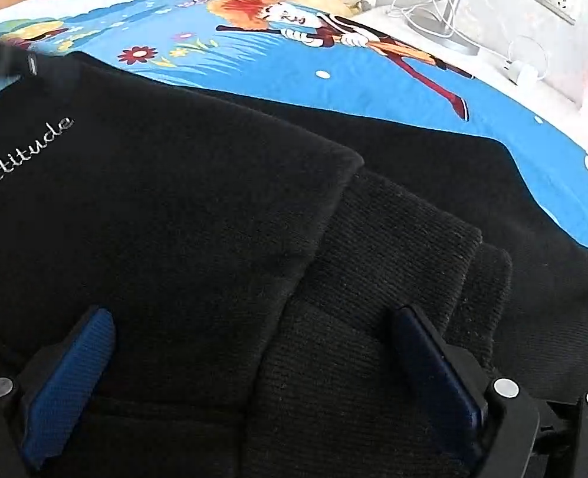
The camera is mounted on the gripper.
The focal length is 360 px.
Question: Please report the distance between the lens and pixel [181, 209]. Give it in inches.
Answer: 5.1in

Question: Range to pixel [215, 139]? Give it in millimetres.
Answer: 147mm

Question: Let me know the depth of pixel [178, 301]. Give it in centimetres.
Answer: 11.1cm

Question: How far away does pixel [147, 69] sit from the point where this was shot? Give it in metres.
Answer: 0.244m

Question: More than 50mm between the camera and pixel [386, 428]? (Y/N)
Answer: Y

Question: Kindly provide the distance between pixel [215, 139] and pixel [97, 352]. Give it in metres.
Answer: 0.098m

